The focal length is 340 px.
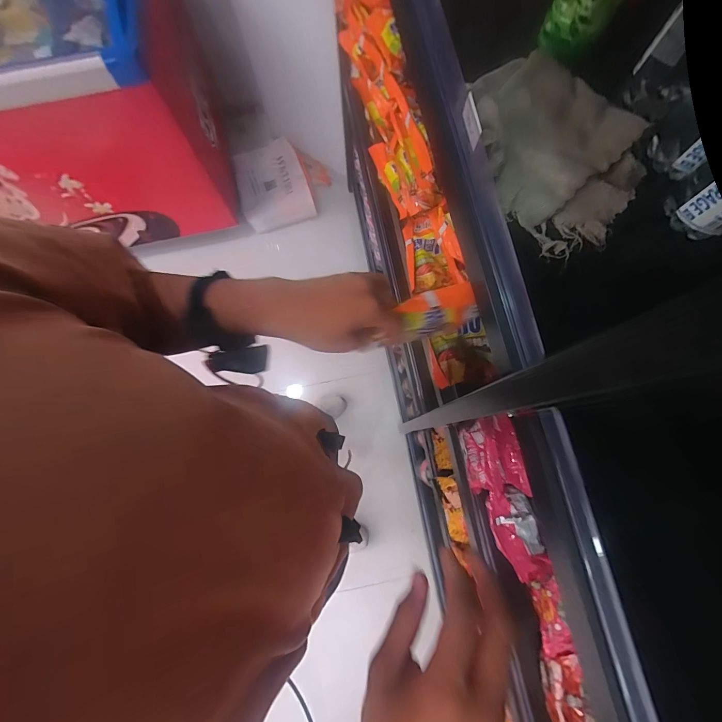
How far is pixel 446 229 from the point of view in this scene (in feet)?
1.735

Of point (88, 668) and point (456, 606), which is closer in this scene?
point (88, 668)

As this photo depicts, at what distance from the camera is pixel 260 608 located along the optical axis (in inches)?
9.38

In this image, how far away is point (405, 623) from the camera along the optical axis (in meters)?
0.227

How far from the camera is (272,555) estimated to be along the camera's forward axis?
0.271 meters

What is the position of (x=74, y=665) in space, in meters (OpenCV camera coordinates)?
(-0.130, 0.138, 0.153)

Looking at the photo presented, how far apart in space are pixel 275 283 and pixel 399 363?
954mm

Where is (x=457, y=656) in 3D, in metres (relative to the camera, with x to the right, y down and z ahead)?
(0.057, 0.176, 0.201)

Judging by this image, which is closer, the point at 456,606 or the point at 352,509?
the point at 456,606

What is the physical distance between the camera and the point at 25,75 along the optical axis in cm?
122.6

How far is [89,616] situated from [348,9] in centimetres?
89.6

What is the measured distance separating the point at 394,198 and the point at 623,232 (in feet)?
1.127

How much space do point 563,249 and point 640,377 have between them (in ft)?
0.899

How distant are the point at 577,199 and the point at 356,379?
116.5cm

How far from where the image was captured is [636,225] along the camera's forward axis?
1.315 ft

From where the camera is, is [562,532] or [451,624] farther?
[562,532]

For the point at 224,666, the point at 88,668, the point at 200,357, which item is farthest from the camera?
the point at 200,357

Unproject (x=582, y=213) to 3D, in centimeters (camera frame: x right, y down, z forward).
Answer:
(21.9, -14.7, 33.4)

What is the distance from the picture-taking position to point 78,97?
118.1 cm

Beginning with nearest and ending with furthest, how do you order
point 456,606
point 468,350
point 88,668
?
1. point 88,668
2. point 456,606
3. point 468,350

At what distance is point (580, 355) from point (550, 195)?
0.271 m

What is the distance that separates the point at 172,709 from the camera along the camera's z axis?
16.2 cm

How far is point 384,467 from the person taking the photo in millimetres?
1425
